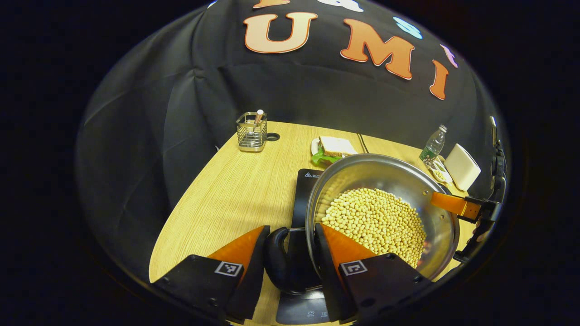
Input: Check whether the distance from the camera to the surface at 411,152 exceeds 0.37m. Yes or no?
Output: yes
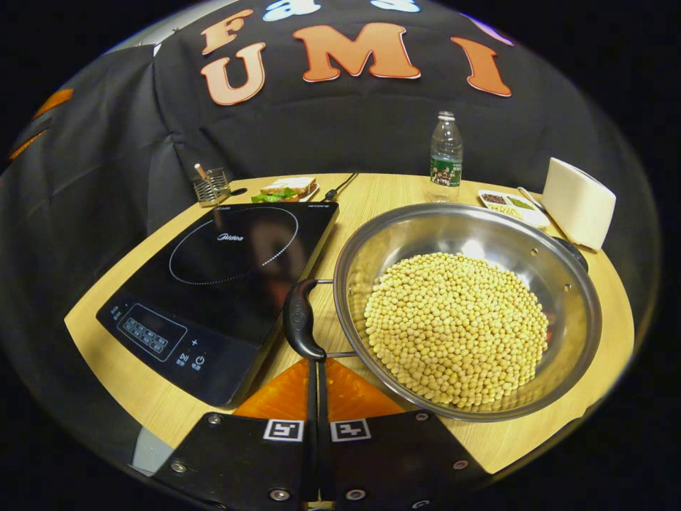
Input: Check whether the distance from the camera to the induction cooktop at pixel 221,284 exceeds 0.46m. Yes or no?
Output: no
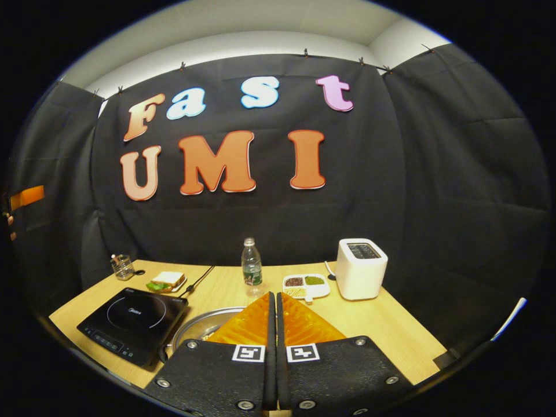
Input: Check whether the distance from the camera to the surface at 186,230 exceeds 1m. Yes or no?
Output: no
